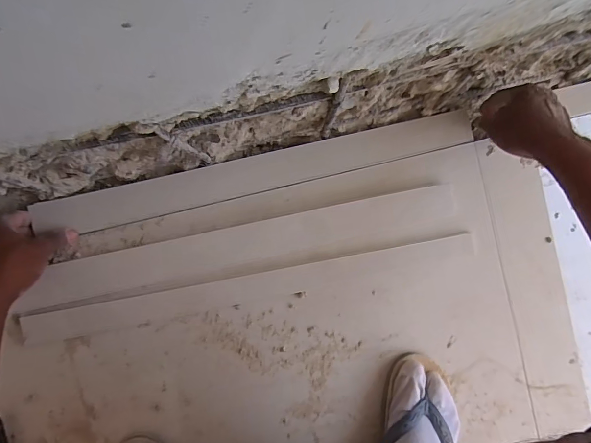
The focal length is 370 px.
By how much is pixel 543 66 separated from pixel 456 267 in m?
0.298

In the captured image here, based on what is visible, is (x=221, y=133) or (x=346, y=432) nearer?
(x=221, y=133)

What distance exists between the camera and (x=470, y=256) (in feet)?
1.720

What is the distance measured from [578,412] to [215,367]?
0.530 metres

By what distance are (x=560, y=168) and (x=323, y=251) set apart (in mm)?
279

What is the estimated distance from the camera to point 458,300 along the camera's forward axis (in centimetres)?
53.2

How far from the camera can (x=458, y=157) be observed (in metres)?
0.518

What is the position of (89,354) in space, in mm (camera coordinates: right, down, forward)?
(-267, 172, 473)

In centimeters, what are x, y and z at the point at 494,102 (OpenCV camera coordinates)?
(26.6, -15.9, 50.1)

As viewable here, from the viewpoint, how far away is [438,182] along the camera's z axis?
0.513 m

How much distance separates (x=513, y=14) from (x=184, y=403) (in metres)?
0.549

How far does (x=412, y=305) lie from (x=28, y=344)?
19.75 inches

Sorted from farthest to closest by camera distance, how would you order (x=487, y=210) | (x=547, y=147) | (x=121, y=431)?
(x=487, y=210), (x=121, y=431), (x=547, y=147)

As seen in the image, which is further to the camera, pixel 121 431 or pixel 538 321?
pixel 538 321

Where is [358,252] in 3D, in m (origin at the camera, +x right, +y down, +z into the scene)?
(0.087, 0.043, 0.512)

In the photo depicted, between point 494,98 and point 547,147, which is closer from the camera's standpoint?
point 547,147

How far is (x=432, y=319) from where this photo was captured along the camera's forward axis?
527 mm

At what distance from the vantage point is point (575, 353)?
550 millimetres

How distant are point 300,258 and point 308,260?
0.037 feet

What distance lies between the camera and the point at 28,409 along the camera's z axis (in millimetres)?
459

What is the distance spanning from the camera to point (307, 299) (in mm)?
503

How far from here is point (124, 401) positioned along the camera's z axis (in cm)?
47.7

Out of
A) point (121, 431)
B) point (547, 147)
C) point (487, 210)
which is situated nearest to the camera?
point (547, 147)
